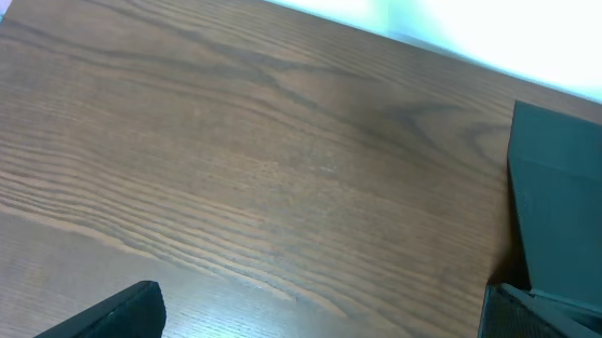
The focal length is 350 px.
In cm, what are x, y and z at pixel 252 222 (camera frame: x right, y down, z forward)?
(-5.5, 6.2, 40.8)

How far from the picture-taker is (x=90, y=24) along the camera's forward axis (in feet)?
1.529

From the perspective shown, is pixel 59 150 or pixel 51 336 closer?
pixel 51 336

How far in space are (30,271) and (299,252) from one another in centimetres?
29.3

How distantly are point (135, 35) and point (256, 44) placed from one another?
0.155m

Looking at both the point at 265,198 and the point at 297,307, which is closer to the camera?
the point at 297,307

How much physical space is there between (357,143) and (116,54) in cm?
32.3

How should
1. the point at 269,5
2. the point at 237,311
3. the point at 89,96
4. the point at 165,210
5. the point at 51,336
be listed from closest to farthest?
the point at 51,336
the point at 237,311
the point at 165,210
the point at 89,96
the point at 269,5

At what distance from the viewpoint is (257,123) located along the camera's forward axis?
0.437 m

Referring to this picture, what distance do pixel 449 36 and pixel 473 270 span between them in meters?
0.297

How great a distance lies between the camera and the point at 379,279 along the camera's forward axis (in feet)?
1.293

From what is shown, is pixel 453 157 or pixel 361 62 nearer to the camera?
pixel 453 157

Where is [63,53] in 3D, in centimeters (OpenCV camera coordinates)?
(-29.6, -14.4, 45.5)

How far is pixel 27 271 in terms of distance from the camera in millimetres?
394

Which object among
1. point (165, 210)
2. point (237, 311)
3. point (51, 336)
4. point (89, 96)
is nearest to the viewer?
point (51, 336)

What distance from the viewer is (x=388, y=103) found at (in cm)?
44.5

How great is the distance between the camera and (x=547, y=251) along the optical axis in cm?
34.8

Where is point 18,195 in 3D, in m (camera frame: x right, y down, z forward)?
(-0.319, 0.031, 0.413)

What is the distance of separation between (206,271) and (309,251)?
117 mm

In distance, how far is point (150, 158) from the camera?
425mm

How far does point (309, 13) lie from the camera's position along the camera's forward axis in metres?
0.474

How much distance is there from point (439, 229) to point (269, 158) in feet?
0.722

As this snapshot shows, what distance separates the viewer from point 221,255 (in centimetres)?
39.9
